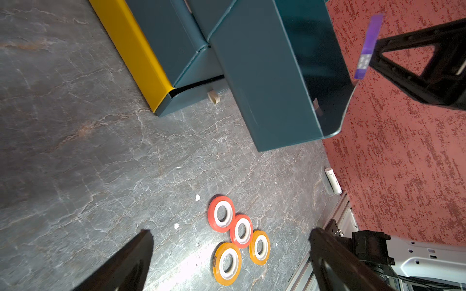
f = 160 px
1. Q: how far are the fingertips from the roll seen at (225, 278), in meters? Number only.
0.217
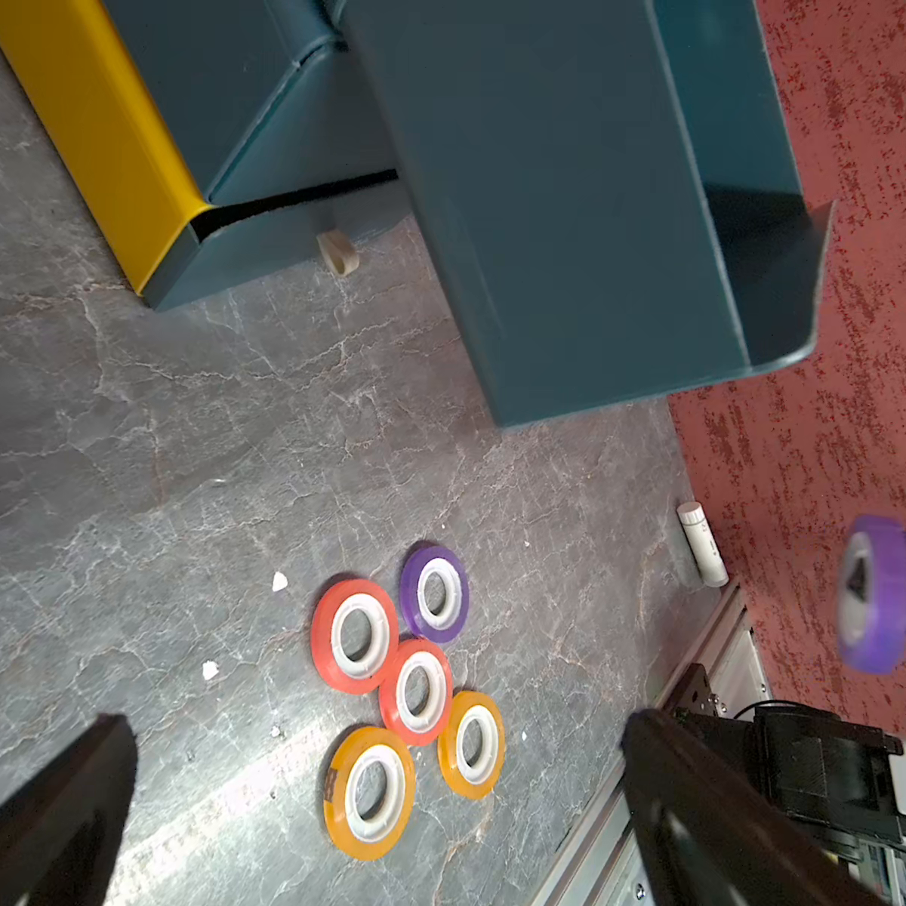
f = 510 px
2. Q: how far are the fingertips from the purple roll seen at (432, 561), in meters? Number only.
0.225
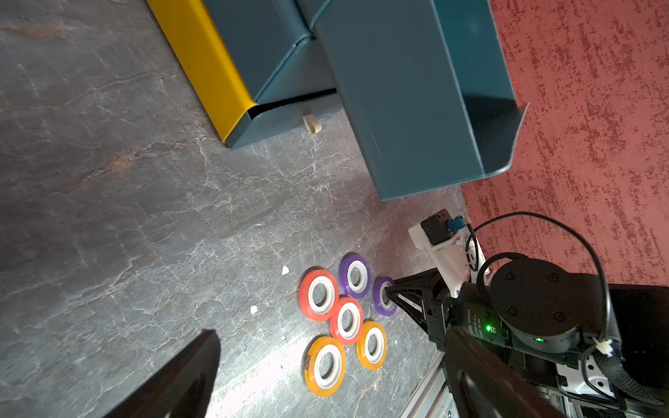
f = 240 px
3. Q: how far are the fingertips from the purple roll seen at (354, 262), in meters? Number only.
0.234
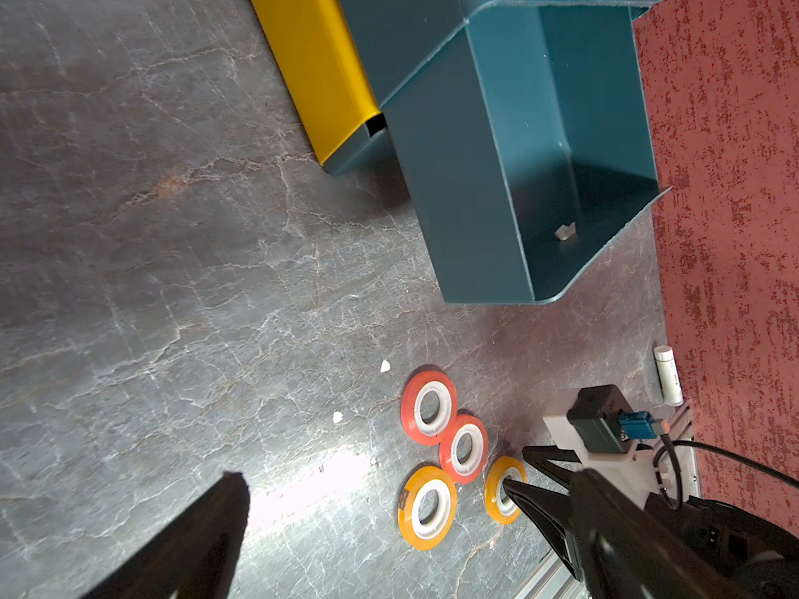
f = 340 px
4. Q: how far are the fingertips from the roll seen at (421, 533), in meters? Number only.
0.203
